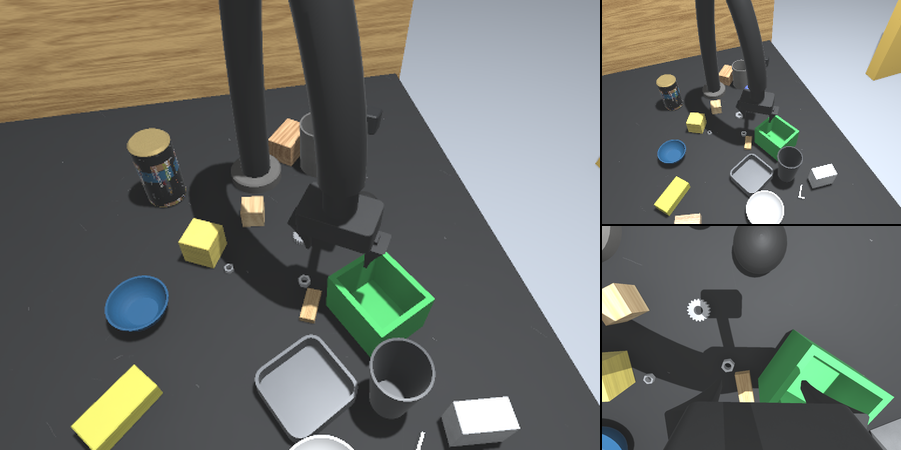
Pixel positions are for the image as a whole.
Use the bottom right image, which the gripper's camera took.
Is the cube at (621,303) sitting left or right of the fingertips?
left
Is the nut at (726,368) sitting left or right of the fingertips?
left
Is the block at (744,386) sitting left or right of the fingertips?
left
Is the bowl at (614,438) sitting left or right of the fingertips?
left
